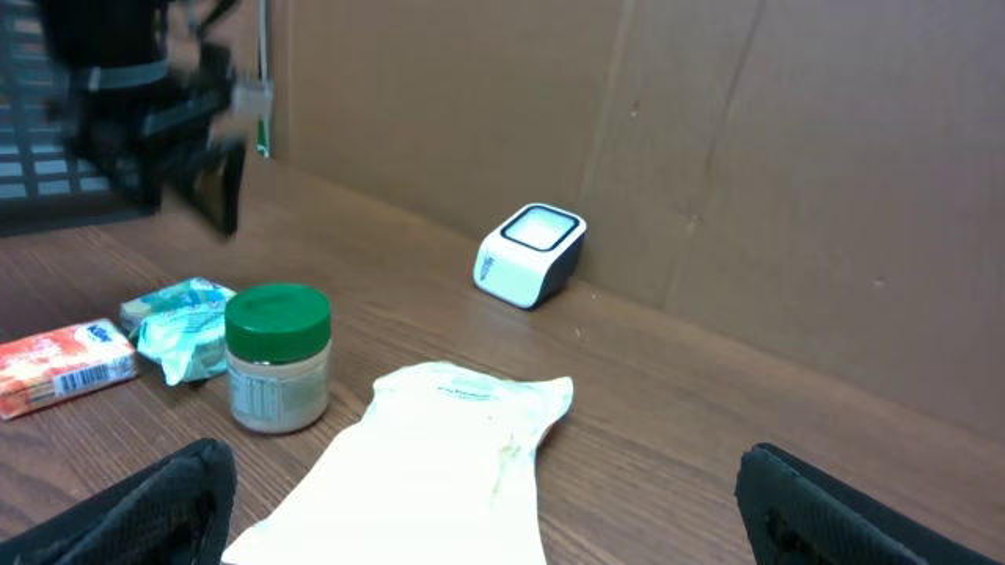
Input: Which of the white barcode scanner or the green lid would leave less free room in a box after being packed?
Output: the white barcode scanner
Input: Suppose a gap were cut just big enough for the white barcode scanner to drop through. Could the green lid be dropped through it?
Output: yes
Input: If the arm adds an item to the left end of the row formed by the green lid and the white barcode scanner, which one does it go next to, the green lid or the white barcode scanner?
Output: the green lid
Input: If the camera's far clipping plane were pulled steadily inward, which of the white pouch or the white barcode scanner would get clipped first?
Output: the white barcode scanner
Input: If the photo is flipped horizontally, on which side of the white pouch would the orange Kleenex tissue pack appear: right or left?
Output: right
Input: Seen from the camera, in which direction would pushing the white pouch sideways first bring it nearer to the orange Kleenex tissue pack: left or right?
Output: left
